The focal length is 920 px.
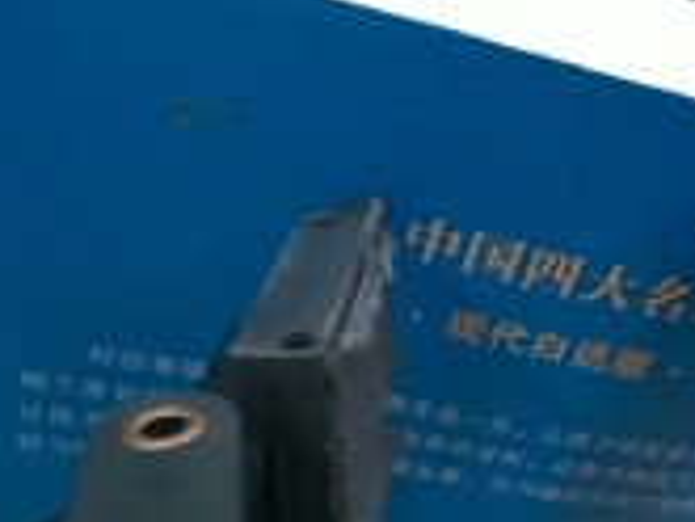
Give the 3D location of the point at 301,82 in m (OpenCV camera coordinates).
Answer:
(-0.004, -0.018, 0.092)

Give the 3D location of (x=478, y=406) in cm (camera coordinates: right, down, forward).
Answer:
(1.9, 2.1, 13.0)

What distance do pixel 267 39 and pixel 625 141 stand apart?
0.041 metres

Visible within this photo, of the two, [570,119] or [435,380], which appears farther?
[435,380]

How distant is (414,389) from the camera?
0.125 m

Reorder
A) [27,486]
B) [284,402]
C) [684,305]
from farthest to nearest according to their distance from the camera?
[27,486] > [684,305] > [284,402]

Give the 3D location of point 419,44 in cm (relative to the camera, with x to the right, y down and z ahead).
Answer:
(0.7, -2.1, 8.8)

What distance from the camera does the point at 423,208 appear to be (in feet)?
0.327

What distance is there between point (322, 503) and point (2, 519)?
0.099 meters

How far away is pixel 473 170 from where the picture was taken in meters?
0.096

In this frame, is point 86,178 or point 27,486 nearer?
point 86,178

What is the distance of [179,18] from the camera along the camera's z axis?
10.6 centimetres

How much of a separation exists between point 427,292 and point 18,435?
0.062 m

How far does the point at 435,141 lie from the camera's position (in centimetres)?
9.5

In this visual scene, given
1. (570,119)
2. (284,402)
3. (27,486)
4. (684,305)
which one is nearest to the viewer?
(284,402)

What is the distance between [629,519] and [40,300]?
0.104m

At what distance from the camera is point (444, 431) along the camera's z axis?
13.5 cm

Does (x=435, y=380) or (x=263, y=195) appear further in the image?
(x=435, y=380)

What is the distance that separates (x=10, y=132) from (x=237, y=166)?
2.3 cm

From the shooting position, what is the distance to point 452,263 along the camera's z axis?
0.361 feet

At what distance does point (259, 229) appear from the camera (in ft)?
0.336

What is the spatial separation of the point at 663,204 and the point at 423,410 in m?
0.048

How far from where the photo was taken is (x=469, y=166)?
9.6cm
